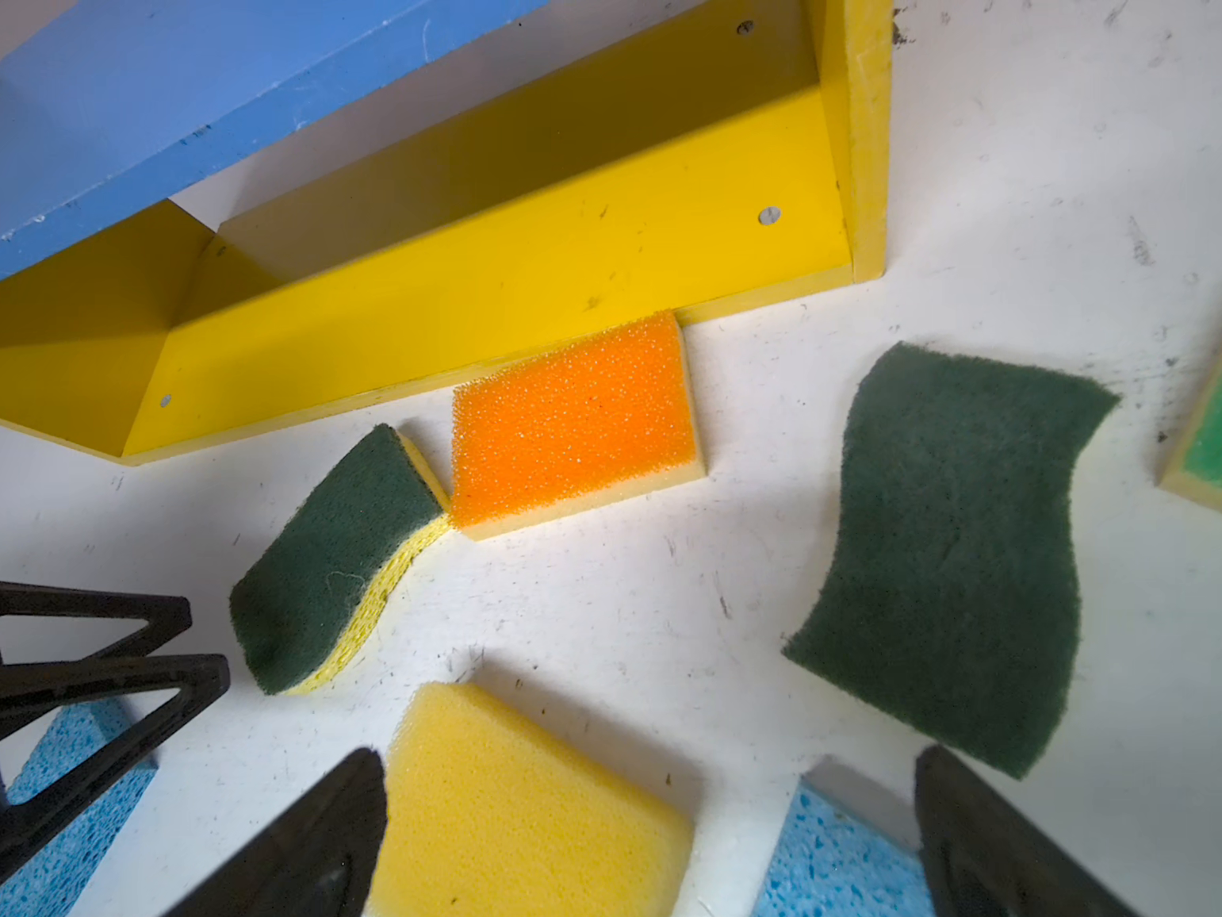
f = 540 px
### Let me check the distance from the green-topped sponge at 306,603 to the dark-green sponge at 940,626. Measure in meters.
0.268

### How wide does the orange-topped rectangular sponge at 570,431 measure? Measure in meters.
0.072

### From the camera, how far is the green-topped sponge at 306,603? Measure in meters.
0.255

### What's the camera's distance to the dark-green sponge at 940,626? Measure in meters.
0.154

### How far away from the viewer does the orange-topped rectangular sponge at 570,431 sit? Measure in meters.
0.231

